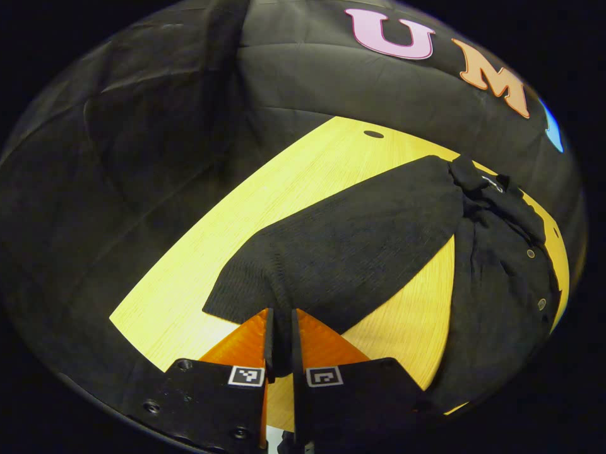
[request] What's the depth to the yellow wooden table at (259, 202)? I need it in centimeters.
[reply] The depth is 23.5 cm.
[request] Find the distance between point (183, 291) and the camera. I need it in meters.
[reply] Roughly 0.144 m.
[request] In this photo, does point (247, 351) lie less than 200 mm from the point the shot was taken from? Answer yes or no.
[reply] yes
